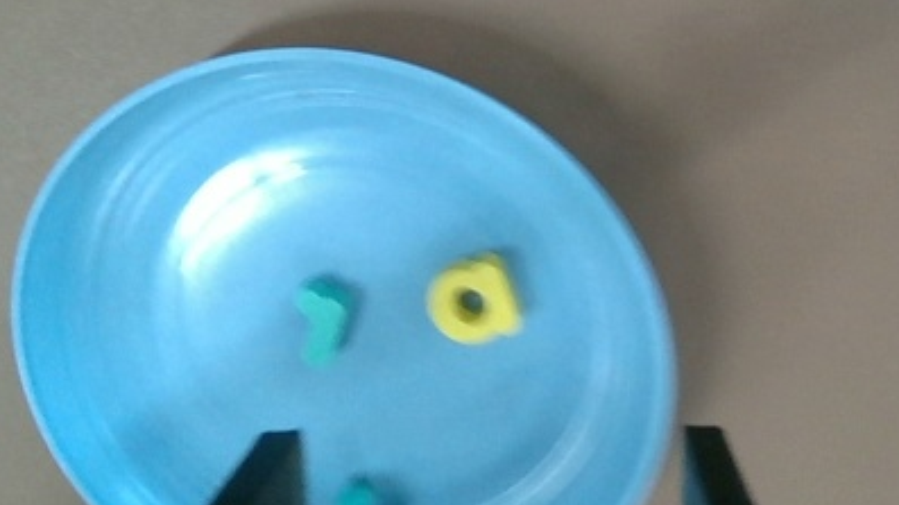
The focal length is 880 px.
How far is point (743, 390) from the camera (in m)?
0.275
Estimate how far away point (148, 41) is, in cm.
25.3
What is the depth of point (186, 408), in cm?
28.1
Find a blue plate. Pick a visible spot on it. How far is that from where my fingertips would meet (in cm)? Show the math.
Where the fingertips would meet: at (495, 466), depth ≈ 16.4 cm
Blue plate: at (116, 354), depth ≈ 27.2 cm
Ahead = object depth - fingertip depth = 27.2 - 16.4 = 10.8 cm
Right of the fingertips ≈ -12.5 cm
Down from the fingertips ≈ 0.6 cm
Straight-line distance = √(ahead² + right² + down²) = √(10.8² + (-12.5)² + 0.6²) = 16.5 cm
